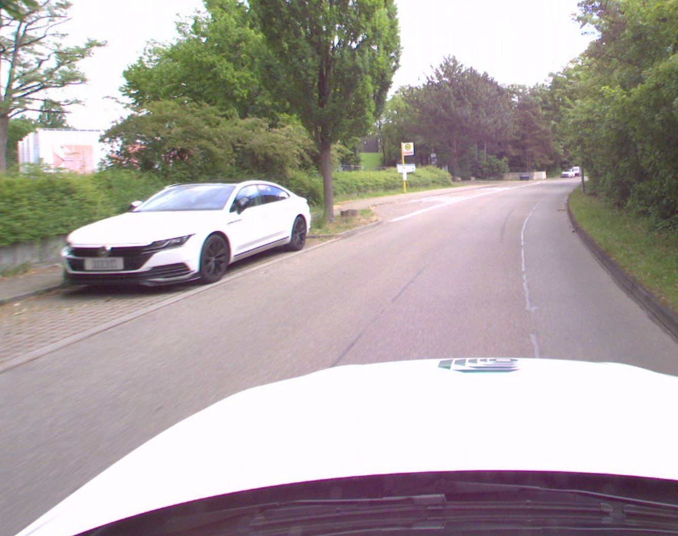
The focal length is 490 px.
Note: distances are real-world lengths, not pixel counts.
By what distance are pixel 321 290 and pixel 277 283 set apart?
2.73 feet

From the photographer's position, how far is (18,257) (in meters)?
9.18

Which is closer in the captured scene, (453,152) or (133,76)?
(133,76)

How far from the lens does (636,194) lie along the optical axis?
11714 mm

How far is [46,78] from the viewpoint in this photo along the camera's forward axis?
1463 inches

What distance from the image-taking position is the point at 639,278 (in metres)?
5.64

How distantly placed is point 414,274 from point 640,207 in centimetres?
711

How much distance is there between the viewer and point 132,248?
7.13 metres

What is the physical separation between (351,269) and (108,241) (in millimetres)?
3254

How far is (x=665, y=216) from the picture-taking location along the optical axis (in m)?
9.08

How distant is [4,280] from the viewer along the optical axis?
864 cm

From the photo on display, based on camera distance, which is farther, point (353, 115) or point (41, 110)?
point (41, 110)

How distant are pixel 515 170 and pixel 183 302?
69586 millimetres

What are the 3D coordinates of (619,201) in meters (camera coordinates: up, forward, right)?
(1.99, 14.88, 9.35)

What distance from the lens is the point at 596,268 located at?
281 inches

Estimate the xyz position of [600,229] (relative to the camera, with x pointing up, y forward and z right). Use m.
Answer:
(0.70, 9.84, 5.68)

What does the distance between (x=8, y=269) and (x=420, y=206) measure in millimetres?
14858

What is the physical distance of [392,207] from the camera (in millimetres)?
21500

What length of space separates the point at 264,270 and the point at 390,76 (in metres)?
7.49

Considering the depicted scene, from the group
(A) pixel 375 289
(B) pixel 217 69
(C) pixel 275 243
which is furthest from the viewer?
(B) pixel 217 69

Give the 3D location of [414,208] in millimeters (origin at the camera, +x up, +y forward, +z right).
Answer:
(2361, 20332, 3128)

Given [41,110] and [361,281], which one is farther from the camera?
[41,110]

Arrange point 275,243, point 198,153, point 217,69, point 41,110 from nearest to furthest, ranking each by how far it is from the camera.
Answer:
1. point 275,243
2. point 198,153
3. point 217,69
4. point 41,110
